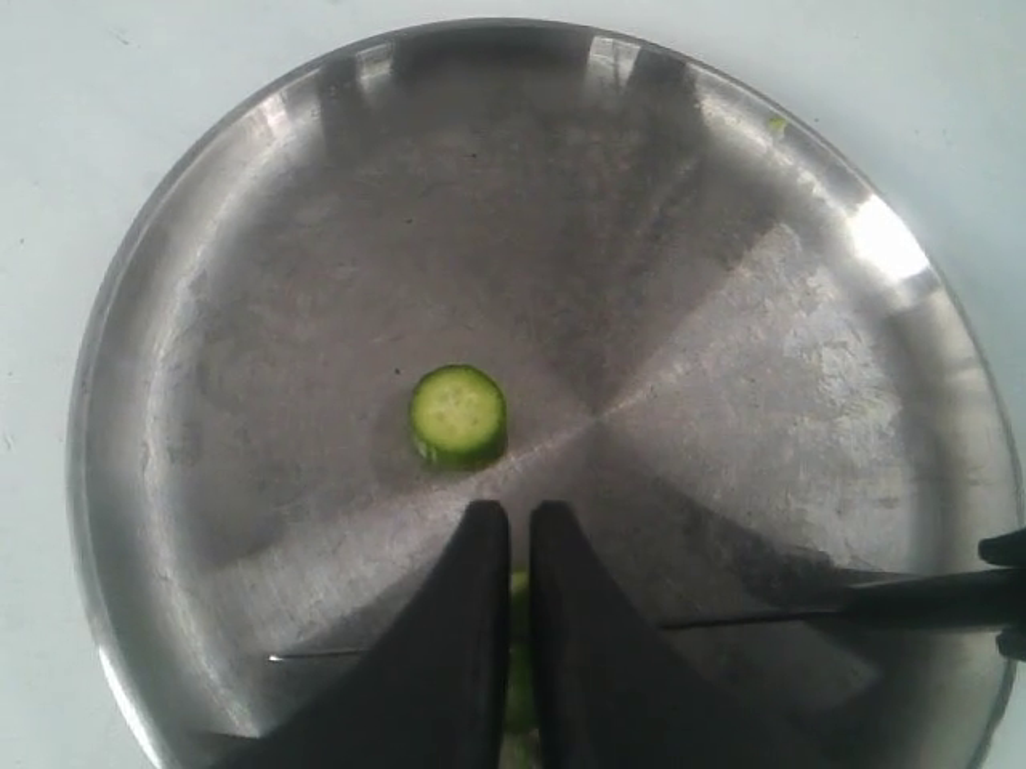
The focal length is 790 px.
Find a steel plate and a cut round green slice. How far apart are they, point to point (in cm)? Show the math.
Steel plate: at (723, 321), depth ≈ 25.2 cm
Cut round green slice: at (459, 417), depth ≈ 20.3 cm
Difference in the image plane ≈ 8.6 cm
Depth difference = 25.2 - 20.3 = 4.9 cm
Distance = √(difference in the image plane² + depth difference²) = √(8.6² + 4.9²) = 9.9 cm
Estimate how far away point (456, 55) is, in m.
0.249
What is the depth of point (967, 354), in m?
0.268
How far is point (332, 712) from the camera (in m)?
0.067
